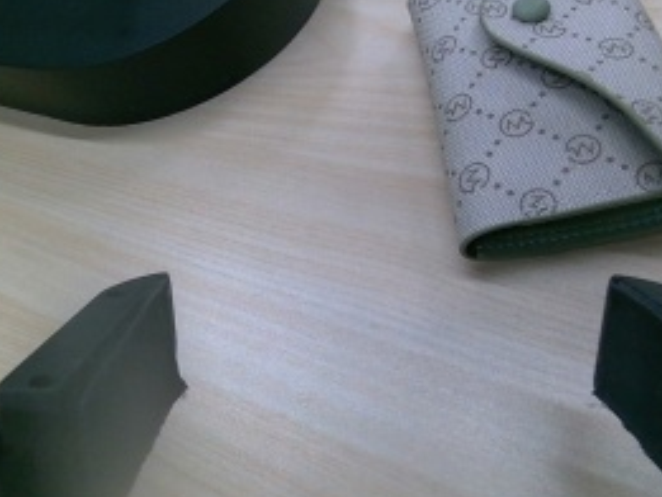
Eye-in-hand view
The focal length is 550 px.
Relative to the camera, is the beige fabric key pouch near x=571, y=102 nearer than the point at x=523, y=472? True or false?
False.

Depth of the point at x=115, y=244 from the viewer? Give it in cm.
About 18.5 cm from the camera.

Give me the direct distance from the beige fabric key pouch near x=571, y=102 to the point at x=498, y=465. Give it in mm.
Just about 91 mm.

